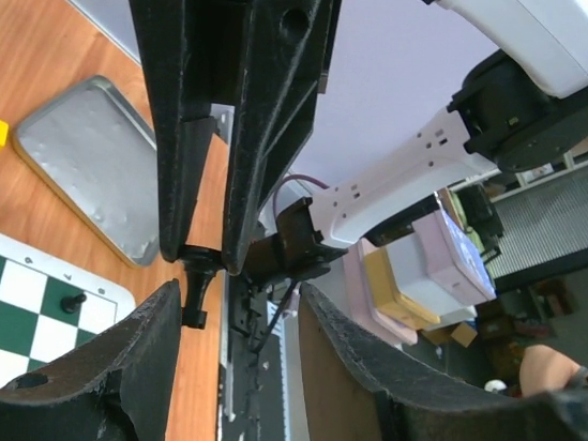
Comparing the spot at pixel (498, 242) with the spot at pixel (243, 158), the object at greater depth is the spot at pixel (498, 242).
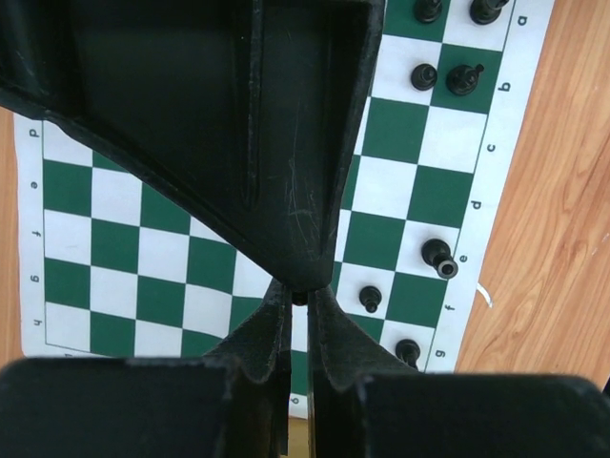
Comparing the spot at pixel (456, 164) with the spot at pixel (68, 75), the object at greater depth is the spot at pixel (456, 164).
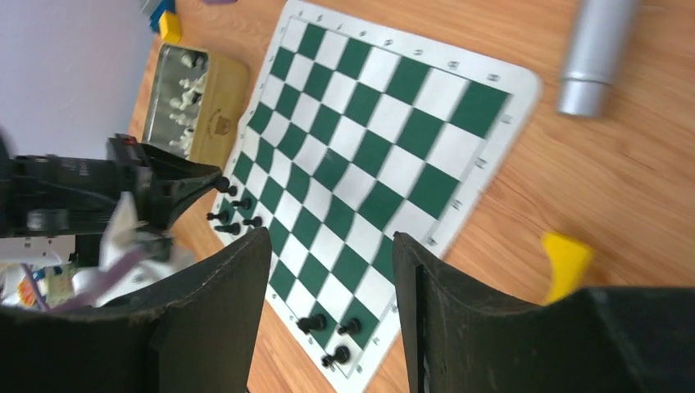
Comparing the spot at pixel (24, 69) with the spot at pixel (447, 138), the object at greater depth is the spot at pixel (24, 69).
